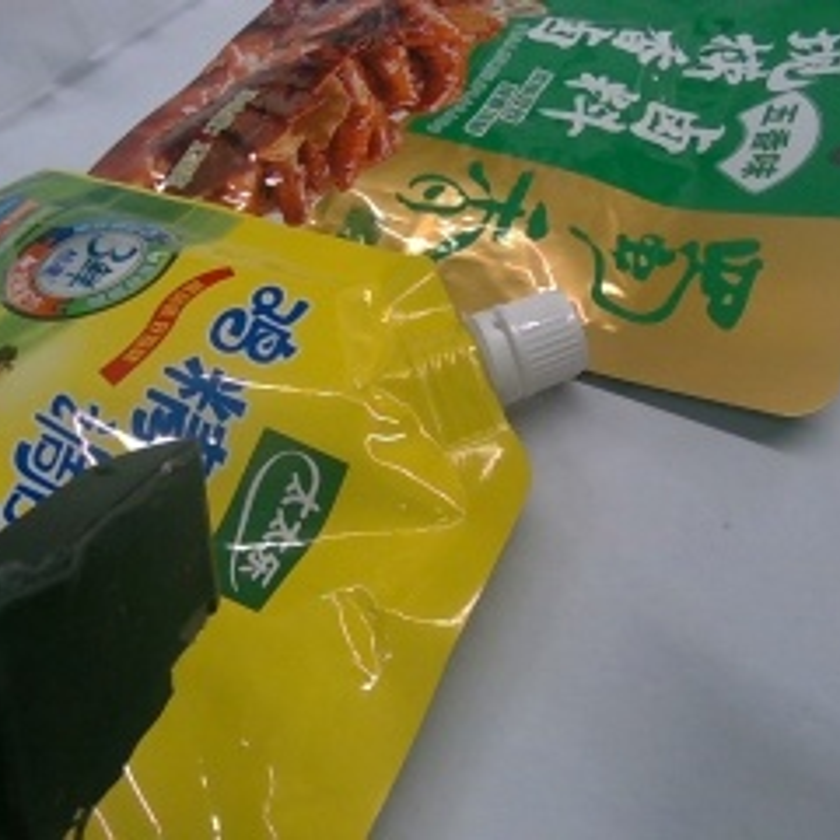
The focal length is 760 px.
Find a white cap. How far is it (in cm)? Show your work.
Location: (530, 330)
Edge pixels: (487, 360), (581, 323)
Apparent span = sqrt((581 - 487)^2 + (360 - 323)^2) = 101 px
Physical span: about 2.2 cm
Distance = focal length * physical span / apparent span = 760 * 2.2 / 101 = 16.6 cm
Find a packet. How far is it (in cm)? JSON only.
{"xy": [635, 155], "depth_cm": 21.0}
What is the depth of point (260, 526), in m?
0.144
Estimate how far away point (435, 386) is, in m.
0.155
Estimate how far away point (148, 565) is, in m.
0.072
